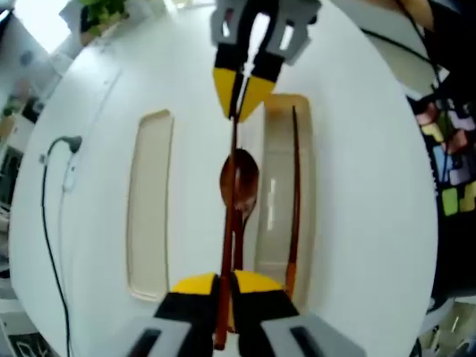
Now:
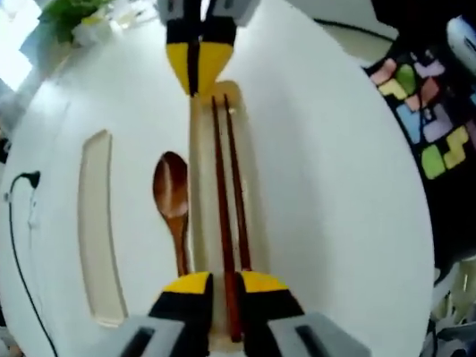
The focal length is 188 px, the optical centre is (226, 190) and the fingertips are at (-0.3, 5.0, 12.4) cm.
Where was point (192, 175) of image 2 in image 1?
[260, 175]
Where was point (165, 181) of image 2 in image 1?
[233, 175]
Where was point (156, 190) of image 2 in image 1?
[222, 181]
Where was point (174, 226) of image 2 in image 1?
[236, 219]
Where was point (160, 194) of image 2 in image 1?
[225, 186]
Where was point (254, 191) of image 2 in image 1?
[310, 199]
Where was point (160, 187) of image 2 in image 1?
[227, 180]
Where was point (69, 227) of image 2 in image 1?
[116, 198]
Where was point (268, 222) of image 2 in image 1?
[316, 227]
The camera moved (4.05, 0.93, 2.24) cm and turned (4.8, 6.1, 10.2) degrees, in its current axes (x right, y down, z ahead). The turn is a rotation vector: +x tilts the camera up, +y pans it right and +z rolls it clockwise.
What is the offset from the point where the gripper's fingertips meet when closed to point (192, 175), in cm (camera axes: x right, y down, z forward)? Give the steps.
Same point in image 1: (260, 175)
Lens distortion: small
Corrected for the turn = (260, 175) rotated by (-4.8, -6.1, -10.2) degrees = (238, 187)
Shift in x = 238 - 192 = 46 px
Pixels from centre = 238 - 226 = 12 px
Depth = (focal length * move right - pixels from centre * move ahead) / shift = (188 * 4.05 - 12 * 2.24) / 46 = (761.4 - 26.88) / 46 = 734.52 / 46 = 16.0 cm
Right of the camera = (x - centre x) * depth / focal length = (192 - 226) * 16.0 / 188 = -2.9 cm
Down from the camera = (y - centre y) * depth / focal length = (175 - 190) * 16.0 / 188 = -1.3 cm
From the fingertips = (right, down, depth) - fingertips = (-2.9, -1.3, 16.0) - (-0.3, 5.0, 12.4) = (-2.6, -6.3, 3.6) cm
If I closed now, would that point be between the fingertips? no
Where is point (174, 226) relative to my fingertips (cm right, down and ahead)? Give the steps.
Same point in image 1: (236, 219)
Lens distortion: small
Corrected for the turn = (236, 219) rotated by (-4.8, -6.1, -10.2) degrees = (223, 235)
Shift in x = 223 - 174 = 49 px
Pixels from centre = 223 - 226 = -3 px
Depth = (focal length * move right - pixels from centre * move ahead) / shift = (188 * 4.05 - (-3) * 2.24) / 49 = (761.4 - (-6.72)) / 49 = 768.12 / 49 = 15.7 cm
Right of the camera: about -4.5 cm
Down from the camera: about 3.2 cm
From the fingertips = (right, down, depth) - fingertips = (-4.5, 3.2, 15.7) - (-0.3, 5.0, 12.4) = (-4.2, -1.8, 3.3) cm
If I closed now, would that point be between the fingertips? no
